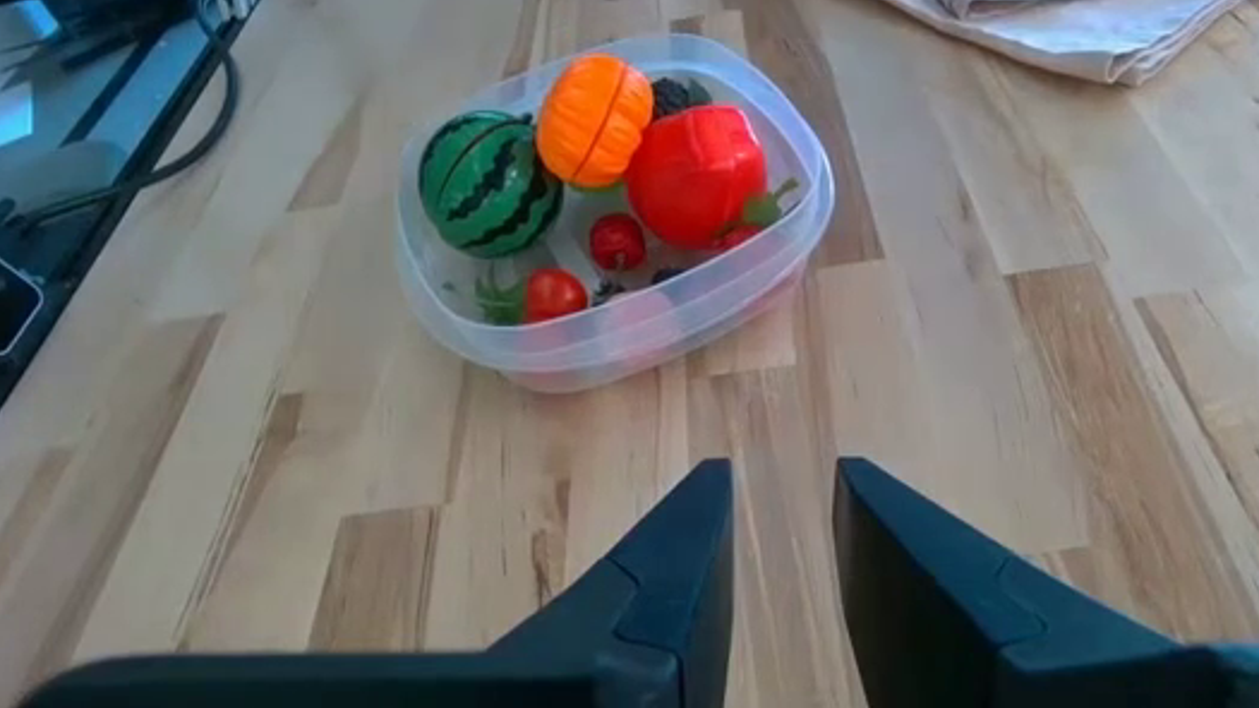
1. If y counts upward from the bottom of the image, does max(y of the striped melon, y of the tupperware) equal the y of the striped melon?
yes
2. Scanning the photo from top to bottom, which of the striped melon or the tupperware would you reach first?
the striped melon
